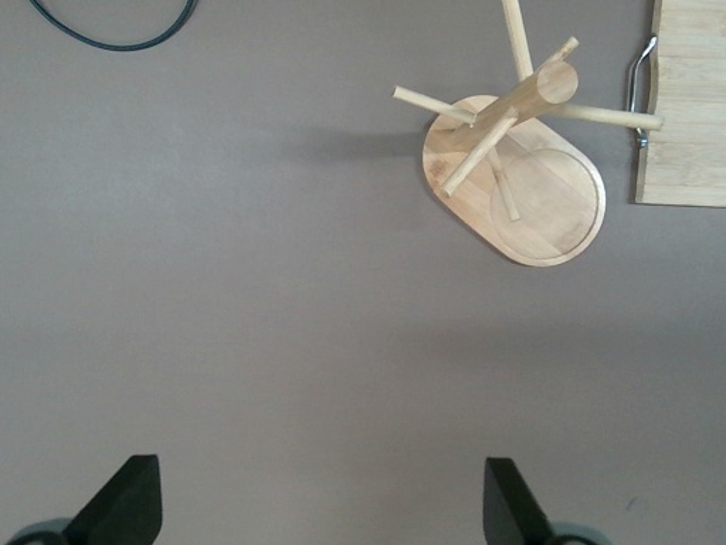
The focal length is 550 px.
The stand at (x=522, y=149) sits 60.0 centimetres from the camera.
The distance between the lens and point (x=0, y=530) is 64.8 centimetres.
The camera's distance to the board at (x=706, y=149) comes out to 59.7 centimetres.
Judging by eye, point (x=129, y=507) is 13.0 centimetres from the camera.
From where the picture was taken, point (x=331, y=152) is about 60.7 centimetres away.
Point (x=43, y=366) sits 62.6 centimetres from the camera.
